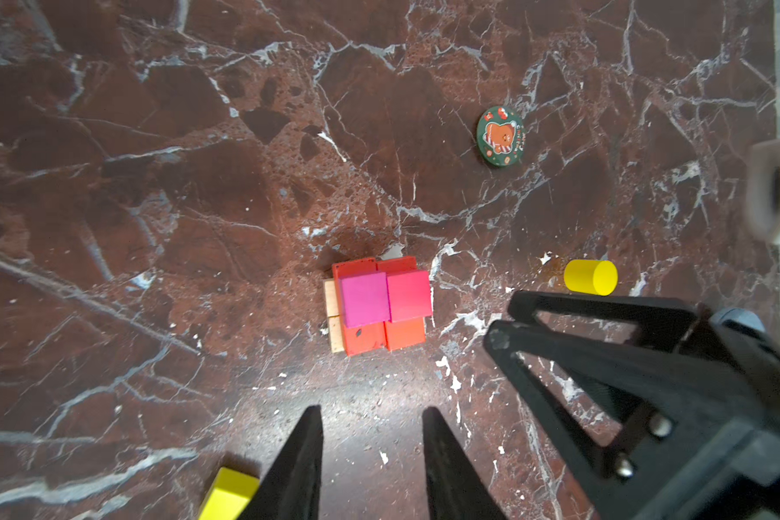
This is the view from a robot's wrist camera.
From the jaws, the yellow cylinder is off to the right as seen in the photo.
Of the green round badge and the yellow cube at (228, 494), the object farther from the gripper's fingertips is the green round badge.
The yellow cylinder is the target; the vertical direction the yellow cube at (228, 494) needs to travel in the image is up.
